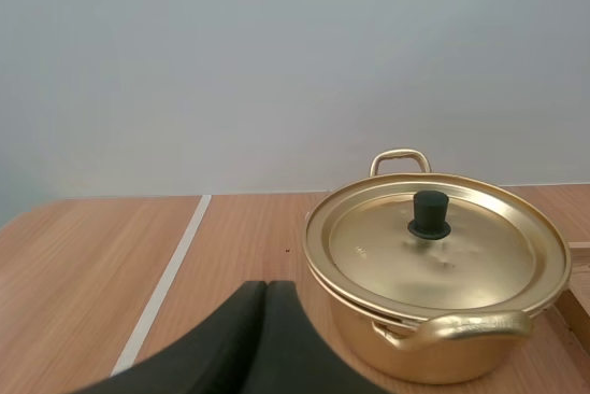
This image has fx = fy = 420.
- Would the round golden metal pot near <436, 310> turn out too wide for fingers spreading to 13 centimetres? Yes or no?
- yes
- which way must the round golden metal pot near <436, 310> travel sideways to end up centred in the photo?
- left
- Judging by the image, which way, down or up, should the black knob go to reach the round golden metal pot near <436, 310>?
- down
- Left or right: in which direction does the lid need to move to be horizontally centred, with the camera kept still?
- left
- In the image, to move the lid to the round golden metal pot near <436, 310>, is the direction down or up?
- down
